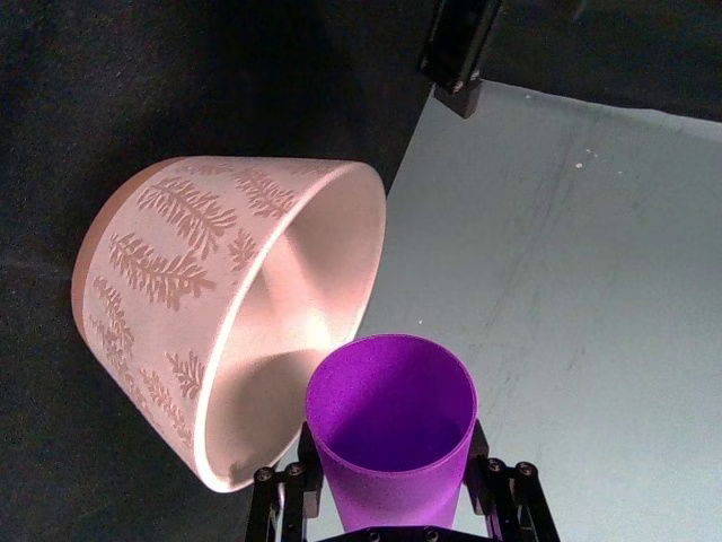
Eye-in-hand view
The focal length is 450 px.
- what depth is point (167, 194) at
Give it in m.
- 0.145 metres
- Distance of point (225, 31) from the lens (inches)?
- 7.0 inches
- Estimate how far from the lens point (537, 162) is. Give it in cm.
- 71.0 centimetres
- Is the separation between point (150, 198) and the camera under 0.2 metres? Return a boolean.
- True
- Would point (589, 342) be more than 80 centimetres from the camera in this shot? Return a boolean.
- False
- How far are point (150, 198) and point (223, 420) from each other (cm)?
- 9.9 centimetres
